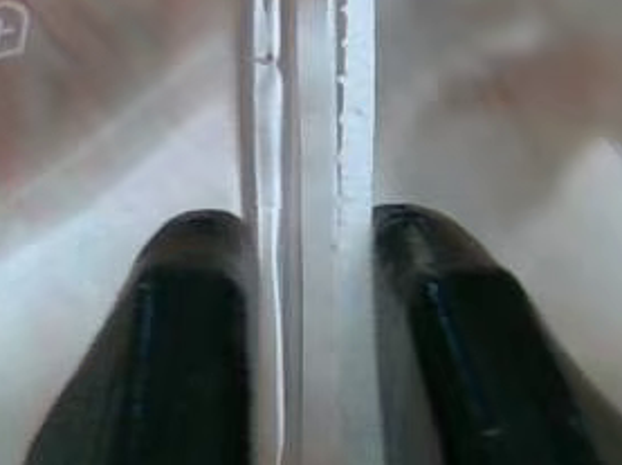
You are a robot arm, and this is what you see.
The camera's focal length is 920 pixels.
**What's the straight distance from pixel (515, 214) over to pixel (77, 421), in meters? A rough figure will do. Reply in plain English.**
In the real scene, pixel (515, 214) and pixel (77, 421) are separated by 0.11 meters, point to point.

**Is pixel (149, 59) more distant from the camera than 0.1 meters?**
yes

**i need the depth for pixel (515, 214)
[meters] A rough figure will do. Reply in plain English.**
In camera coordinates, pixel (515, 214) has a depth of 0.16 meters.

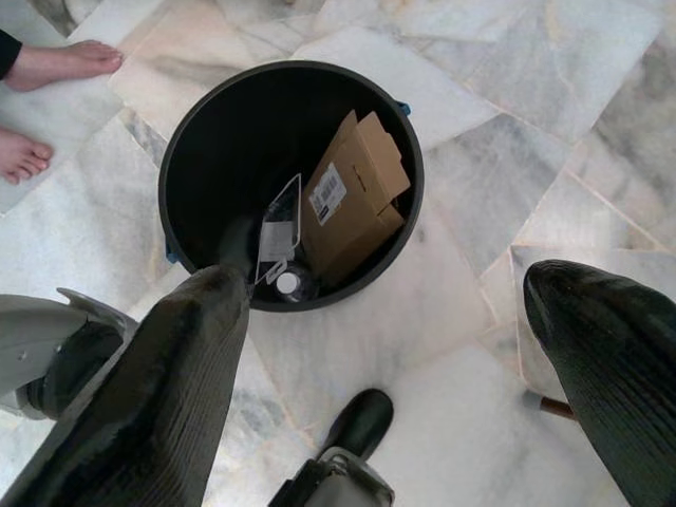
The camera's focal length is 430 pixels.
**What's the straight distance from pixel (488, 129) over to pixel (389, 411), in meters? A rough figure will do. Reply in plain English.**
In the real scene, pixel (488, 129) and pixel (389, 411) are separated by 0.52 meters, point to point.

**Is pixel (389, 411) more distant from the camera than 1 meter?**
no

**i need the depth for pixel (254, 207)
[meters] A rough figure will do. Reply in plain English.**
In camera coordinates, pixel (254, 207) has a depth of 0.72 meters.

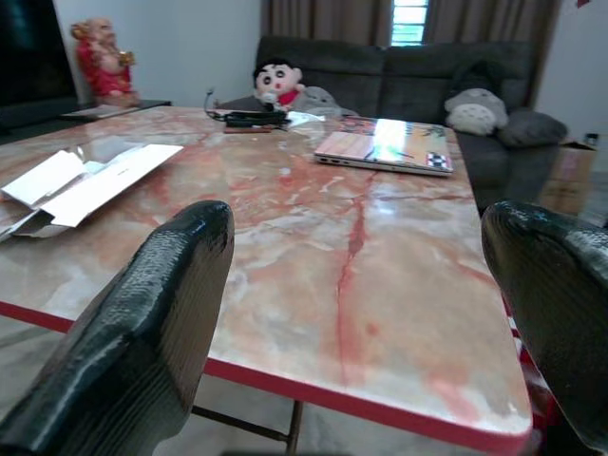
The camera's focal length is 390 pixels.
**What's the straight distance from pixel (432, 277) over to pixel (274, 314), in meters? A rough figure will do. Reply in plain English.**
In the real scene, pixel (432, 277) and pixel (274, 314) are separated by 0.16 meters, point to point.

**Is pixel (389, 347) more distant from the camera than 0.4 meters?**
no

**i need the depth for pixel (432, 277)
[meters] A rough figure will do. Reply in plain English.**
In camera coordinates, pixel (432, 277) has a depth of 0.37 meters.

